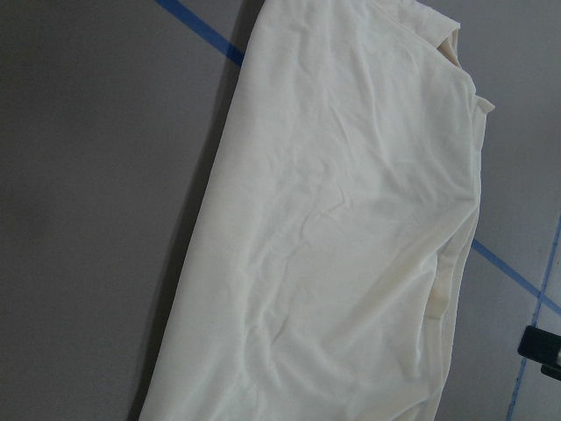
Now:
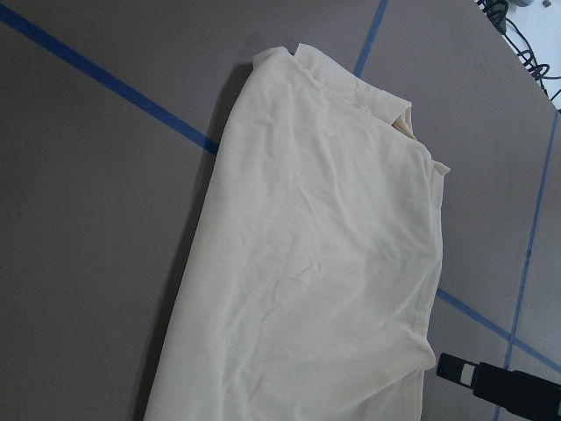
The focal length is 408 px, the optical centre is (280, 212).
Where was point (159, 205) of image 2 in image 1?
[175, 117]
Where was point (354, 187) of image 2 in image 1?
[393, 116]
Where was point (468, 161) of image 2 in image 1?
[511, 101]
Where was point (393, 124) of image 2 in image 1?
[438, 48]
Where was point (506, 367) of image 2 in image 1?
[533, 325]
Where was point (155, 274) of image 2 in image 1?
[170, 198]
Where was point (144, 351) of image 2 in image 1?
[157, 284]
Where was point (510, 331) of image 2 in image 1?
[540, 289]
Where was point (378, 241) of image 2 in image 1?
[414, 180]
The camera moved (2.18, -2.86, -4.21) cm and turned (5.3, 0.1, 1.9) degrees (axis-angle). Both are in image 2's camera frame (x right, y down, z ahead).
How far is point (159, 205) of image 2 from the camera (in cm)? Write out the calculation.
Same point in image 1: (175, 117)
Lens distortion: small
Corrected for the turn = (175, 117) rotated by (-5.3, -0.1, -1.9) degrees = (174, 159)
Disparity in y = 159 − 205 = -46 px
Pixels from centre = 159 − 212 = -53 px
Depth = (focal length × move down − pixels from centre × move ahead) / disparity = (408 × (-2.86) − (-53) × (-4.21)) / (-46) = (-1166.88 − 223.13) / (-46) = -1390.01 / (-46) = 30.2 cm
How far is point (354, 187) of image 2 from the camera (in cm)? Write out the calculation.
Same point in image 1: (393, 116)
Lens distortion: small
Corrected for the turn = (393, 116) rotated by (-5.3, -0.1, -1.9) degrees = (388, 152)
Disparity in y = 152 − 187 = -35 px
Pixels from centre = 152 − 212 = -60 px
Depth = (focal length × move down − pixels from centre × move ahead) / disparity = (408 × (-2.86) − (-60) × (-4.21)) / (-35) = (-1166.88 − 252.6) / (-35) = -1419.48 / (-35) = 40.6 cm
